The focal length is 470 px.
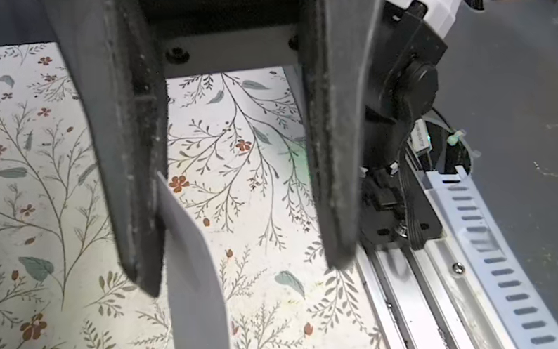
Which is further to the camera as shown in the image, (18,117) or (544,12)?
(544,12)

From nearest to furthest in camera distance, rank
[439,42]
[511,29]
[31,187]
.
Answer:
[439,42] → [31,187] → [511,29]

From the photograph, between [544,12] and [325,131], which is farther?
[544,12]

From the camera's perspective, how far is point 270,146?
474mm

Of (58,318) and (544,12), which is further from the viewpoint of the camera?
(544,12)

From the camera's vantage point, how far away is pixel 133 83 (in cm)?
10.2

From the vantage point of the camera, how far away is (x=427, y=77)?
0.35 m

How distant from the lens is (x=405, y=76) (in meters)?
0.35

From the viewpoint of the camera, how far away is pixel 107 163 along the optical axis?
0.09m

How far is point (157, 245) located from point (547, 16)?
0.72m

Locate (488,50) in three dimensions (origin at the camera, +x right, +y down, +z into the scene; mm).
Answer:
(258, -146, 615)

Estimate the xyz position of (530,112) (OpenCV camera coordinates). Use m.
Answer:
(0.269, -0.063, 0.537)

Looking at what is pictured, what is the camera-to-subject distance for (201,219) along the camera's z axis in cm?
40.8

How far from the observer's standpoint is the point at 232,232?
402mm

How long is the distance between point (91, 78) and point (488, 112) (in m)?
0.51

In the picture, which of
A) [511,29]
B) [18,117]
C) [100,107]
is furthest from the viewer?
[511,29]

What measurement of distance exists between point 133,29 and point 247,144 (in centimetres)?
36.4

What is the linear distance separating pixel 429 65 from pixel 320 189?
283 mm

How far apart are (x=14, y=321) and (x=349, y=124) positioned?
333 millimetres

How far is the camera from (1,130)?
46.2cm

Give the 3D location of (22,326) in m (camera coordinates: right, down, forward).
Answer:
(-0.187, 0.103, 0.330)

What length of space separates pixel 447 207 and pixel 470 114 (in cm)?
14.1

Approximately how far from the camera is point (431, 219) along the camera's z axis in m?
0.41
